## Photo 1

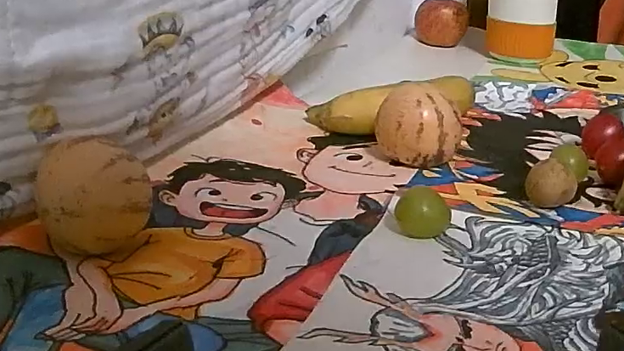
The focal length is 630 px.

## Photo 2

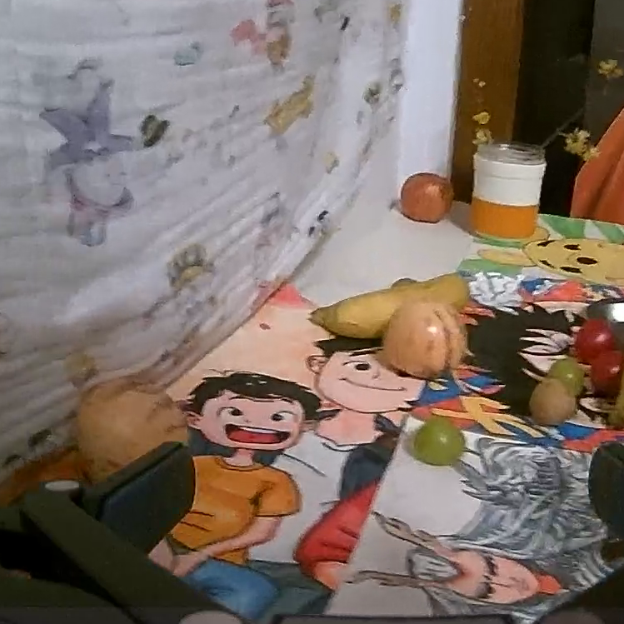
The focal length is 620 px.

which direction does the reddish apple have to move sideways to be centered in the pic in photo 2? left
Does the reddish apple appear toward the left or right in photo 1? right
